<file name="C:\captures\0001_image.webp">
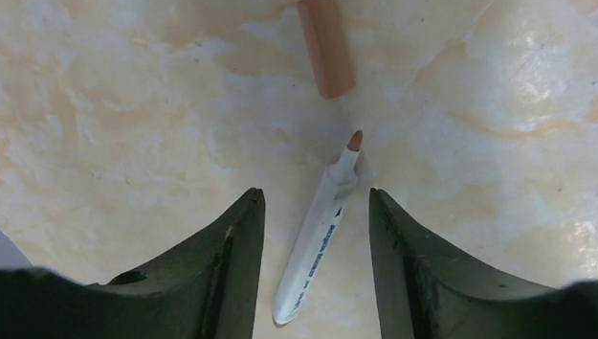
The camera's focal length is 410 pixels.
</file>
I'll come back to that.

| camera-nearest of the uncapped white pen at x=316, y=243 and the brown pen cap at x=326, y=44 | brown pen cap |
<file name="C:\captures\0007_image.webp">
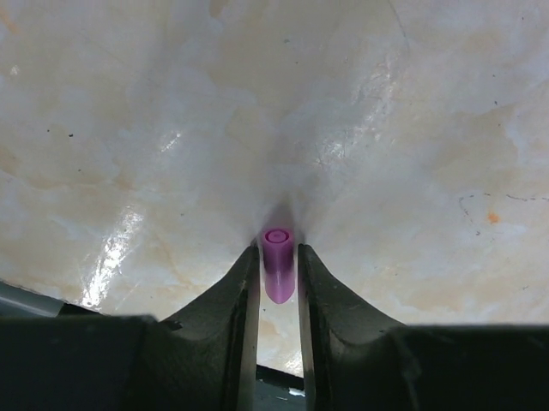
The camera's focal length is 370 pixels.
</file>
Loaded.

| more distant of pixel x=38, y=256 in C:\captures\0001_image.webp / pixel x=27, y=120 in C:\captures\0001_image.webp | pixel x=38, y=256 in C:\captures\0001_image.webp |
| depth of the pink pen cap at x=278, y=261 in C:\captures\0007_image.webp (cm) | 14 |
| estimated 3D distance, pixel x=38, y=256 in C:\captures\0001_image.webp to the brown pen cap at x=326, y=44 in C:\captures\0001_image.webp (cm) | 23 |
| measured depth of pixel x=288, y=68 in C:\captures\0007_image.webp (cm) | 11 |
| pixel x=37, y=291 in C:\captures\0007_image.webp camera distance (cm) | 15 |
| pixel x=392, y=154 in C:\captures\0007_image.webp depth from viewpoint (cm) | 13 |
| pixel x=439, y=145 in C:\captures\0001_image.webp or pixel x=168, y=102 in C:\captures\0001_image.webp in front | pixel x=439, y=145 in C:\captures\0001_image.webp |
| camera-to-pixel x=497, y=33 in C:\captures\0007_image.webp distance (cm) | 11 |
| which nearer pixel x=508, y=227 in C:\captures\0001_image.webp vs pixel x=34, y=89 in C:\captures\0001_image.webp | pixel x=508, y=227 in C:\captures\0001_image.webp |
